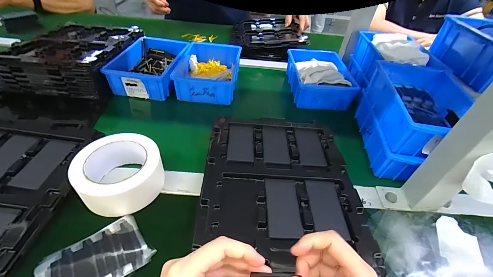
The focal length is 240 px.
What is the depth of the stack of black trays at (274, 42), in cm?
80.7
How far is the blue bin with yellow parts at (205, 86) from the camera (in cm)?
59.5
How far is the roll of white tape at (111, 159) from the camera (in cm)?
34.4
